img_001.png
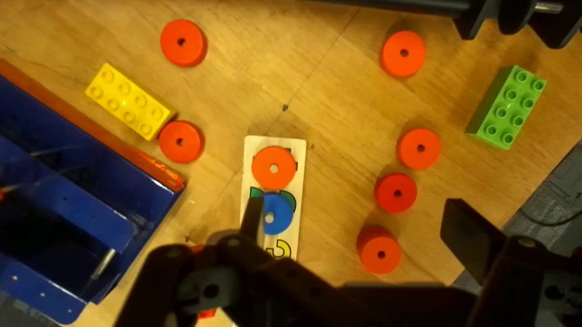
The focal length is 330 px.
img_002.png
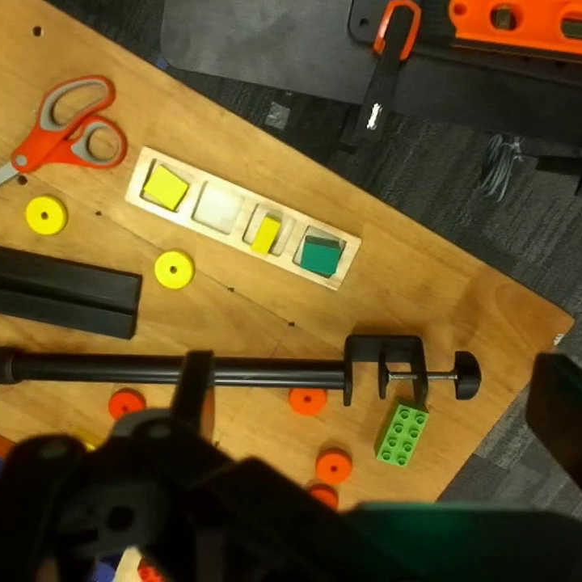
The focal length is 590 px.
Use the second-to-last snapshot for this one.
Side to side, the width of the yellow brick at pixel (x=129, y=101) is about 3.2 centimetres.
